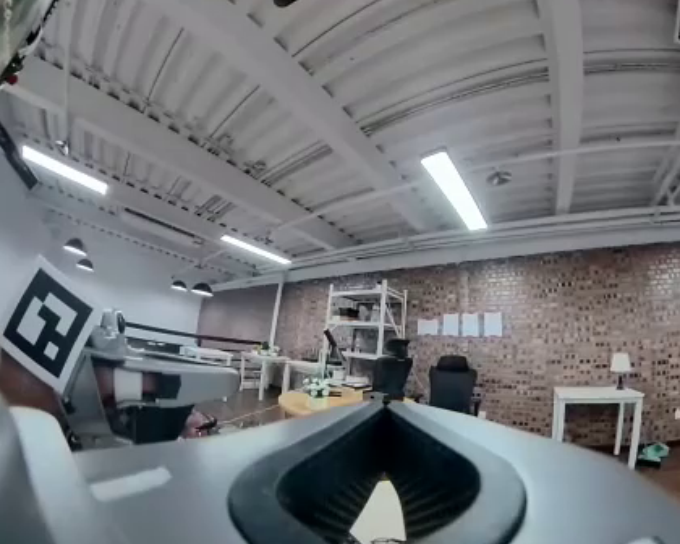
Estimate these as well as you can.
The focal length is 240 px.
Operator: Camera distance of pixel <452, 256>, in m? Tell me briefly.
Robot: Somewhere near 3.07 meters.
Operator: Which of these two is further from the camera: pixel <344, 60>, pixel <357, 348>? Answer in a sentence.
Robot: The farther one is pixel <357, 348>.
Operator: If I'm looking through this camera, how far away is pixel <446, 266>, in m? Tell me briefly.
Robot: About 3.14 meters from the camera.
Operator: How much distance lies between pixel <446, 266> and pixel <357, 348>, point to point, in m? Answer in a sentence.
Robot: It comes to 1.80 meters.
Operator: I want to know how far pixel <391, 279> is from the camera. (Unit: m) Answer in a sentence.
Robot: The depth is 3.71 meters.
